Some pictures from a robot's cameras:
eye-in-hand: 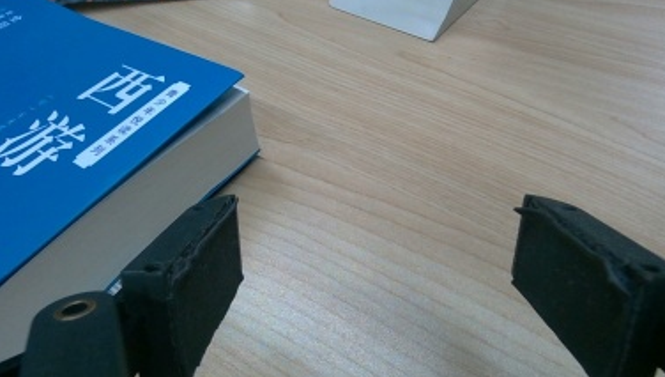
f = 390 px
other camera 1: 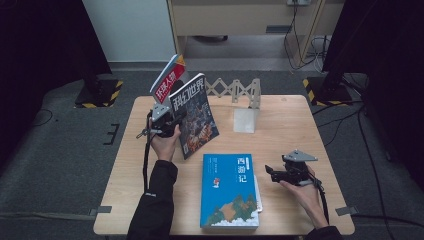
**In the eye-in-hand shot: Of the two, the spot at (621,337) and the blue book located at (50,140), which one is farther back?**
blue book located at (50,140)

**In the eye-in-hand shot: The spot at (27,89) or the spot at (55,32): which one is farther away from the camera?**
spot at (55,32)

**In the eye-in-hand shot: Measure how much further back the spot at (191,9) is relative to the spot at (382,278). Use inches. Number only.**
5.0

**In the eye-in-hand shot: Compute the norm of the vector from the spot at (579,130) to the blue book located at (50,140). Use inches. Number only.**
8.7

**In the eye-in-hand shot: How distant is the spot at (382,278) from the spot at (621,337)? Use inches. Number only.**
3.4

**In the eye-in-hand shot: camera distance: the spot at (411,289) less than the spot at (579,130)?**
Yes

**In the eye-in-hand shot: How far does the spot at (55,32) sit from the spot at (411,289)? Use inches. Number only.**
7.5

